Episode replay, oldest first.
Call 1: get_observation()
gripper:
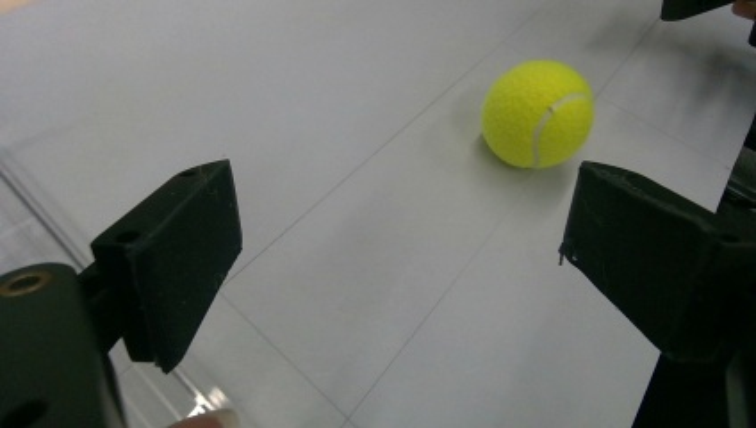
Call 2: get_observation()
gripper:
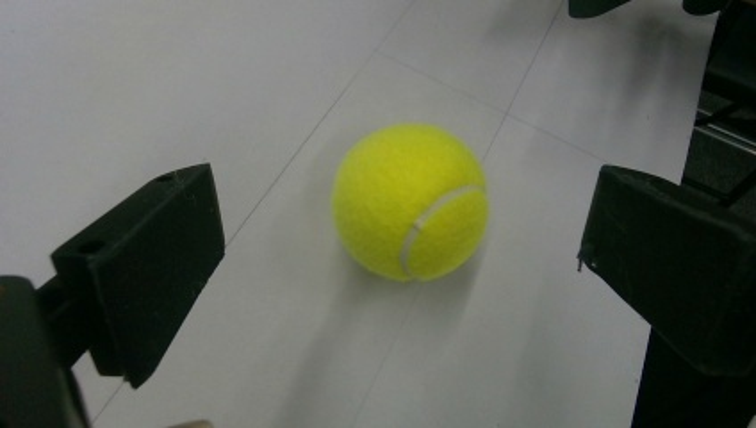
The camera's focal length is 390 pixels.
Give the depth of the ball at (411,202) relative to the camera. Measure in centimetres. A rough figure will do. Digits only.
14
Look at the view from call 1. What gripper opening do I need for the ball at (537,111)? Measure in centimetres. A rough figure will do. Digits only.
6
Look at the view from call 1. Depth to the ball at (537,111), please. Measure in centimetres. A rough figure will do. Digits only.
22
